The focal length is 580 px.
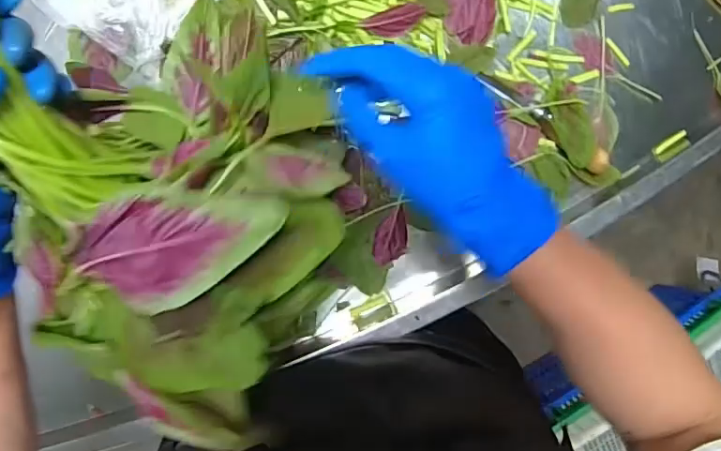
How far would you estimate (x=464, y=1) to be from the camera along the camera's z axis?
1.673 feet

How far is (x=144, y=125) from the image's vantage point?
0.34 meters

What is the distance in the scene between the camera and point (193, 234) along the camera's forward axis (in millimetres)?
299

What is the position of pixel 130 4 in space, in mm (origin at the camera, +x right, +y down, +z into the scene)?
(-214, -198, 477)

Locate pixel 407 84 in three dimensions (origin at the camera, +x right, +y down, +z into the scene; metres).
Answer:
(0.027, -0.080, 0.323)

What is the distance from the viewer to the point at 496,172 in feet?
1.06

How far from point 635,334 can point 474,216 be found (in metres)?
0.13

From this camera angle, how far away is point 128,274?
0.30 metres

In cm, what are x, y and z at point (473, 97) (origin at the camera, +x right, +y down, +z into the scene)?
(6.5, -7.1, 31.8)

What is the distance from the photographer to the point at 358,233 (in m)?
0.53

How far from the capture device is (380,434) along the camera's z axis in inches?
13.93

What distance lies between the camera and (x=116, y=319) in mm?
306

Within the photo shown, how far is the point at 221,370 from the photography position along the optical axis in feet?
1.10

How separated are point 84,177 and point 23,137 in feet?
0.13
